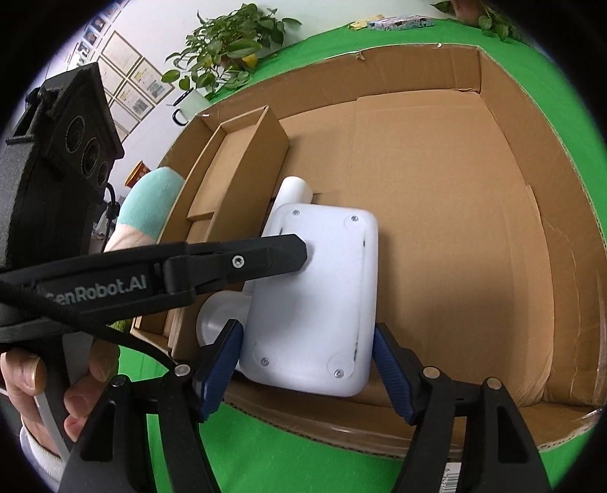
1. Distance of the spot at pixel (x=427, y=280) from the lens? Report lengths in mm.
152
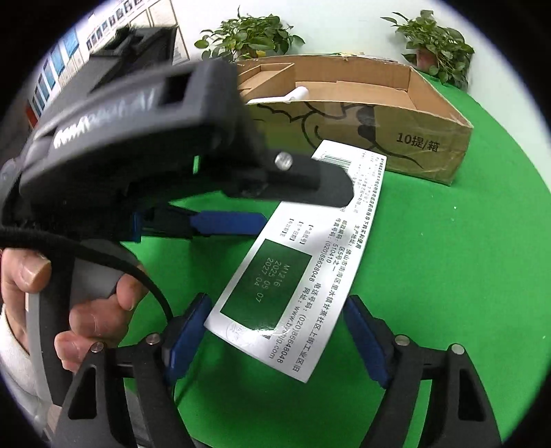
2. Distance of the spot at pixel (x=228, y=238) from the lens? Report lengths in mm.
187
